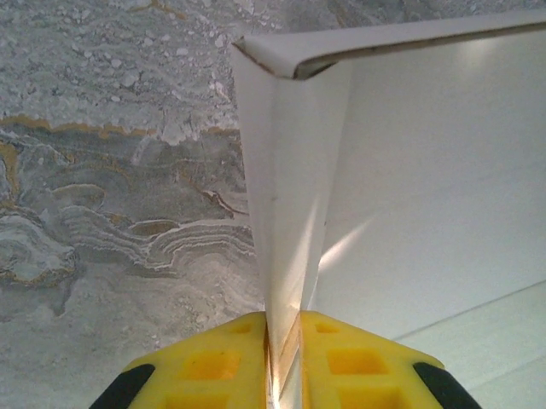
<question>If I want the fingers aimed exactly at the plain white thin-cardboard paper box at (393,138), how do I shift them without going forward? Give it in m. Reply in plain English.</question>
<answer>The end effector points straight at the plain white thin-cardboard paper box after shifting 0.052 meters to the right and 0.032 meters up.</answer>
<question>how far forward along the gripper's pointing direction is the plain white thin-cardboard paper box relative to the finger tips
Give it in m. Reply in plain English.</question>
<answer>To be level with the plain white thin-cardboard paper box, the gripper must still advance 0.087 meters.</answer>
